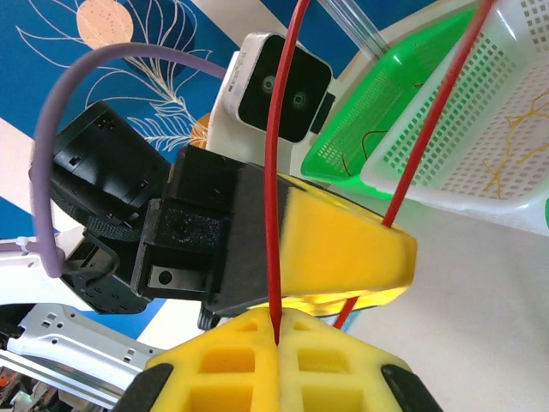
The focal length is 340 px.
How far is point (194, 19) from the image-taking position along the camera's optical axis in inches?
27.40

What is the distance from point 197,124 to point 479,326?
0.62 m

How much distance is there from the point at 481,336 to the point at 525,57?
42.5 centimetres

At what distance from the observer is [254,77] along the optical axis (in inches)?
5.90

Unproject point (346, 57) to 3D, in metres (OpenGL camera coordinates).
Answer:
(0.180, 0.359, -0.815)

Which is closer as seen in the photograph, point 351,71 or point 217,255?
point 217,255

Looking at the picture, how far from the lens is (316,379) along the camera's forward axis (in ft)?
0.20

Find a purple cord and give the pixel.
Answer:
[103,56]

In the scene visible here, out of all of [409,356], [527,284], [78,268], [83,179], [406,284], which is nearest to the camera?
[406,284]

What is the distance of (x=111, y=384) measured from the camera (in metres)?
0.42

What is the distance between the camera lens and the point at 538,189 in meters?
0.26

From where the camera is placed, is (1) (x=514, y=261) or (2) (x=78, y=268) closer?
(2) (x=78, y=268)

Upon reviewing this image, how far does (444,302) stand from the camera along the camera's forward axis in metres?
0.38

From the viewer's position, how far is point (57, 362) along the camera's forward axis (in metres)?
0.41

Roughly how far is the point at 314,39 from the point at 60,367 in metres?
0.78

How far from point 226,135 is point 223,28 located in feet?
2.14

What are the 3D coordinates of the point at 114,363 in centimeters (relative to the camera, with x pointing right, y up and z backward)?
(-19.8, -19.7, -41.8)

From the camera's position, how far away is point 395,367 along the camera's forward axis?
0.207ft
